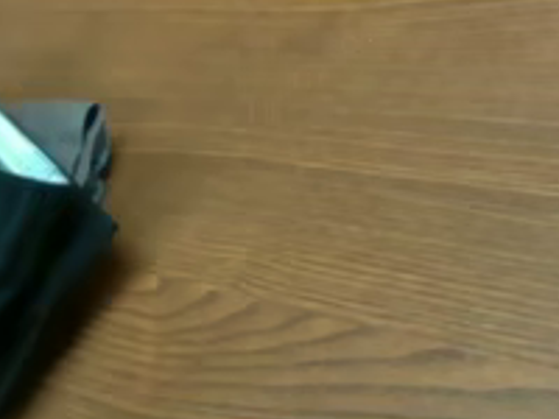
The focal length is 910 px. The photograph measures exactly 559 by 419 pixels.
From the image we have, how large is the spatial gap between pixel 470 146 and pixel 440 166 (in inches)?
0.76

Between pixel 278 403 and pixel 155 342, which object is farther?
pixel 155 342

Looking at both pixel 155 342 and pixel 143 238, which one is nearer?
pixel 155 342

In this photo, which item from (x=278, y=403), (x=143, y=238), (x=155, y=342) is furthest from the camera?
(x=143, y=238)

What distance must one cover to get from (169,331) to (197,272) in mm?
39

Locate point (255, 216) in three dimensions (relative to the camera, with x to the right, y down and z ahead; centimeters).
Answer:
(-1.5, 0.5, 53.5)

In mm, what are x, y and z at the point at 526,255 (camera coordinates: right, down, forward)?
(119, 23, 456)

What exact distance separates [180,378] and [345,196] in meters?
0.137

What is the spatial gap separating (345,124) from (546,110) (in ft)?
0.372

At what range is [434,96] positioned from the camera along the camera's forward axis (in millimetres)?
535

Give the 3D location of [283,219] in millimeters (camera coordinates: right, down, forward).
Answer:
(1, 6, 526)

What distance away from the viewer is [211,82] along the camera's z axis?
2.020 ft

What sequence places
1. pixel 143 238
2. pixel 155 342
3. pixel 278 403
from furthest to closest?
pixel 143 238
pixel 155 342
pixel 278 403

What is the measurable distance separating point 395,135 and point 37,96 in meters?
0.296

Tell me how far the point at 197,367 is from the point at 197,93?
20.6 cm

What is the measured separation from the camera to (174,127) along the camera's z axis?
0.606m

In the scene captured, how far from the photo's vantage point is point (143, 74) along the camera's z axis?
0.650 metres

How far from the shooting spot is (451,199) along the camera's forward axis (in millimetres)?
490

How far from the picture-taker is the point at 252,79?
1.973ft

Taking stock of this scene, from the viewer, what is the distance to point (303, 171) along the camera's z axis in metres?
0.541

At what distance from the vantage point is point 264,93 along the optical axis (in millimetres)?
591

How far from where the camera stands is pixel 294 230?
51.9 centimetres
